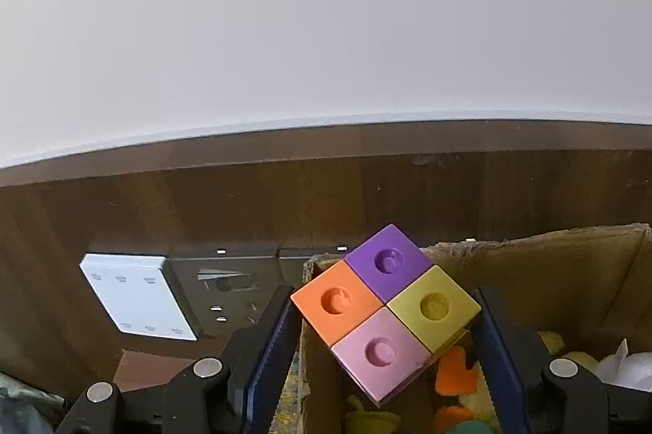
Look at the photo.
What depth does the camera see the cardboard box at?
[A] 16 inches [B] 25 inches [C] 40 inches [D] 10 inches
D

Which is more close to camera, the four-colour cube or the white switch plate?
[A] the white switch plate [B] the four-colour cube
B

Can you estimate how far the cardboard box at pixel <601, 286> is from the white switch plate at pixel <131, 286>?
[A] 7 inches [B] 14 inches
B

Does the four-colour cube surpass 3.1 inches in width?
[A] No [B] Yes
A

